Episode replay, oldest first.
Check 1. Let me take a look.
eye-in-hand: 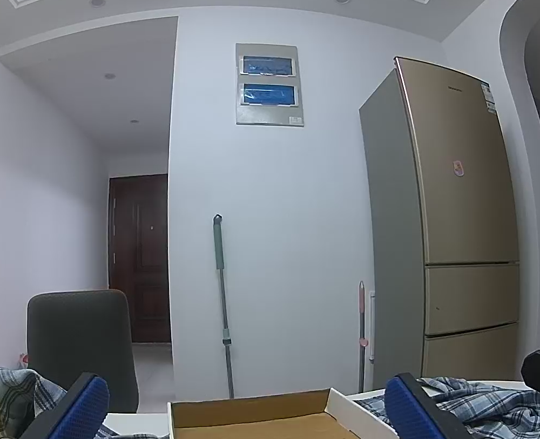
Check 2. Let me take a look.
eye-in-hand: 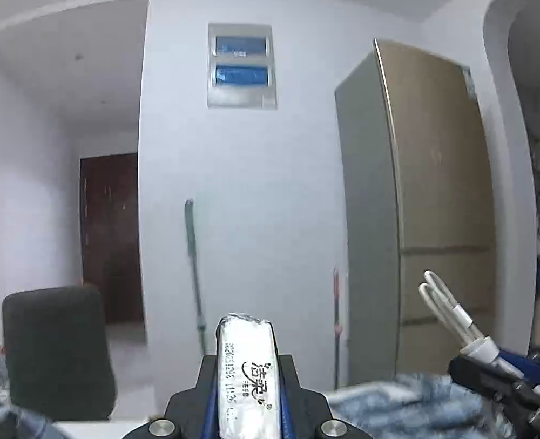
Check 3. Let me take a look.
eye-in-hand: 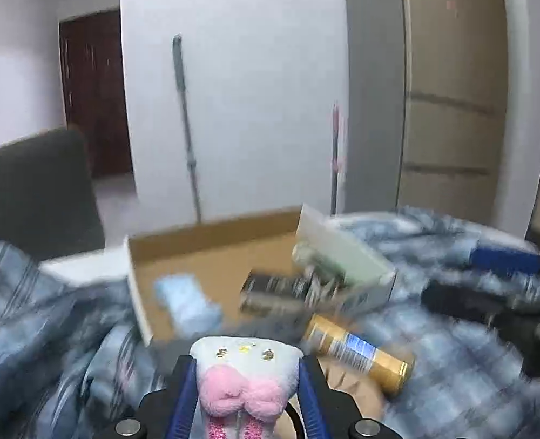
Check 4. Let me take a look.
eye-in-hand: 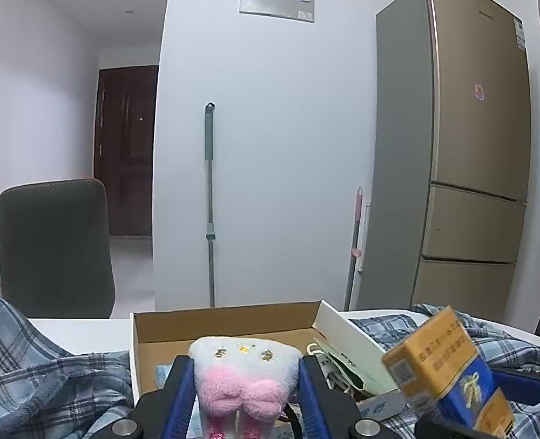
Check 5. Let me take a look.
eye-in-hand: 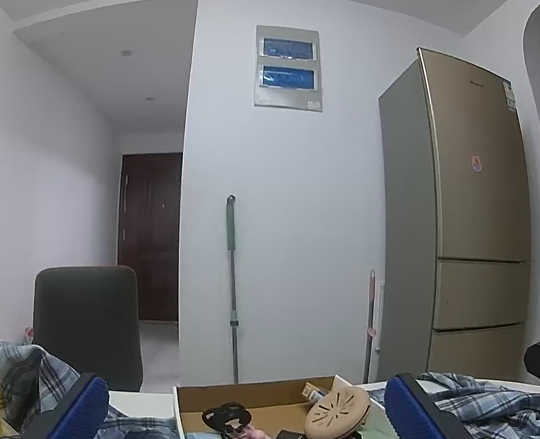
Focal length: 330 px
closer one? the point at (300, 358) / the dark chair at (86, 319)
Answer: the dark chair at (86, 319)
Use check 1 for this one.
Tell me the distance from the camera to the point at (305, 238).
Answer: 1.52 m
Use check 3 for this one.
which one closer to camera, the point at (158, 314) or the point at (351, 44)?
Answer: the point at (158, 314)
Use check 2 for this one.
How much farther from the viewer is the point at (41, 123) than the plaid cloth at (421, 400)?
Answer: 2.18 m
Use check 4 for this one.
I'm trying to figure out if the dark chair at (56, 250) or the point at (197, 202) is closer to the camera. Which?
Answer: the dark chair at (56, 250)
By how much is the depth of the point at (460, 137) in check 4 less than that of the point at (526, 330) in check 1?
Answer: 0.23 m
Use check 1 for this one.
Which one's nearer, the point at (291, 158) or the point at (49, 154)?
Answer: the point at (291, 158)
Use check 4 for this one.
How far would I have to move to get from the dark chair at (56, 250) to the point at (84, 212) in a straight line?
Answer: 0.14 m
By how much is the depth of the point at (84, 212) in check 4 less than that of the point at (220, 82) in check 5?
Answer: 0.66 m
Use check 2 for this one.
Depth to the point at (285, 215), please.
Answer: 1.52 m
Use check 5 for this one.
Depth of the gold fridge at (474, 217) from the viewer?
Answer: 1.05 m
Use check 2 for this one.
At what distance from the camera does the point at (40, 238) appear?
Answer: 2.57 m
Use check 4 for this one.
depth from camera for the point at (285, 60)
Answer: 1.33 m
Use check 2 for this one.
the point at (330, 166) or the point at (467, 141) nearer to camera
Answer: the point at (467, 141)
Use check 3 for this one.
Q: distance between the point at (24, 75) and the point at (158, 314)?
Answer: 3.27 m
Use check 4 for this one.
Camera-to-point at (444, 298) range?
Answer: 1.06 m
